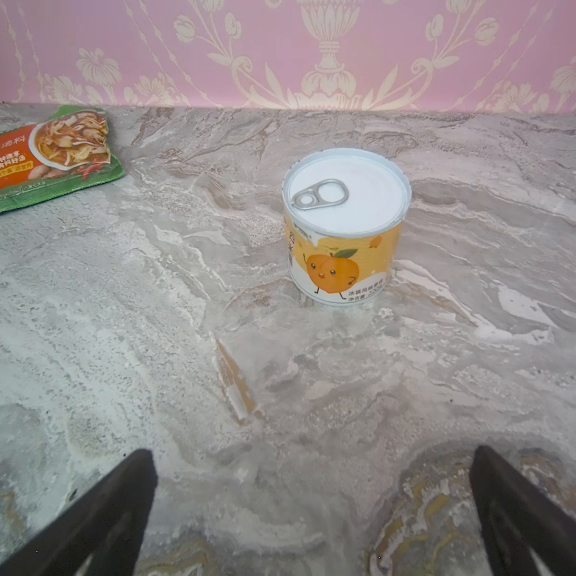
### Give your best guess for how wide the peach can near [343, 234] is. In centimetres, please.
Looks like 6.6cm.

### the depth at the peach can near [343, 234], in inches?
The camera is 6.6in from the peach can near [343, 234].

